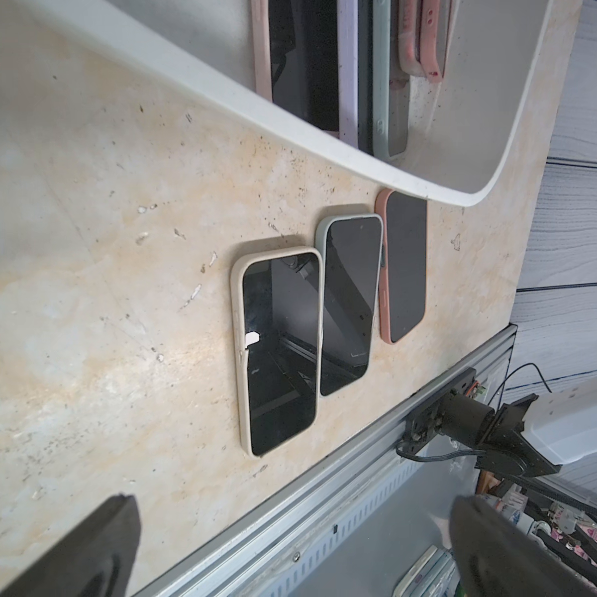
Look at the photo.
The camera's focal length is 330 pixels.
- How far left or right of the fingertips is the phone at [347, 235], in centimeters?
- right by 5.1 cm
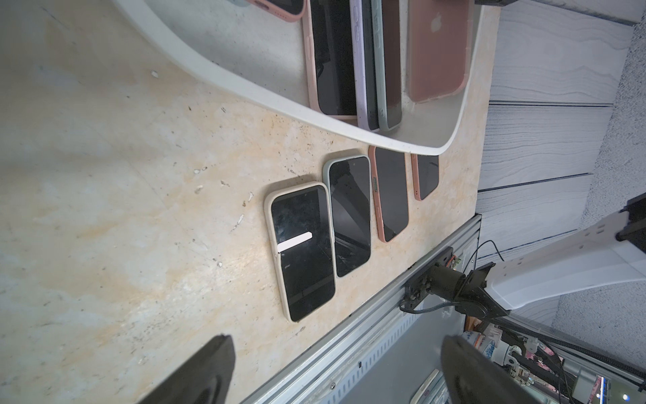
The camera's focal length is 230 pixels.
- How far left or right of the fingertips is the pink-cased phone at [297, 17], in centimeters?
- left by 2.8 cm
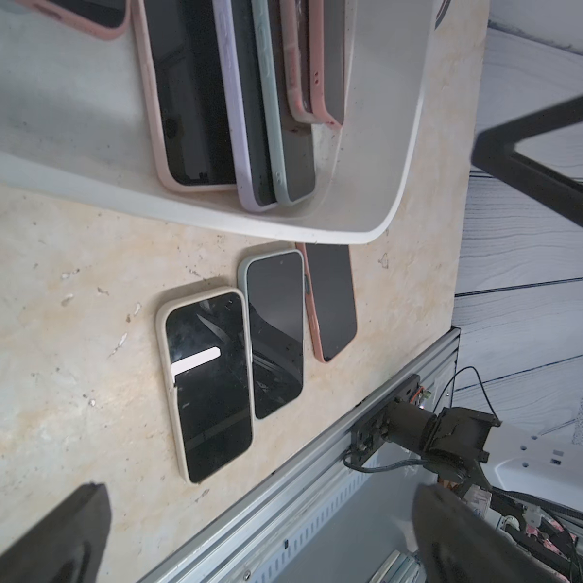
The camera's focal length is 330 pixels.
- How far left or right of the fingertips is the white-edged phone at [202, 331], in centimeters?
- left by 3.6 cm
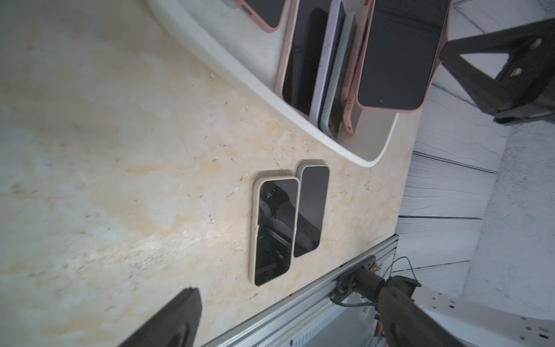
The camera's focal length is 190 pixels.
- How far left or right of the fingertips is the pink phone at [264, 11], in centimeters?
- left by 1.8 cm
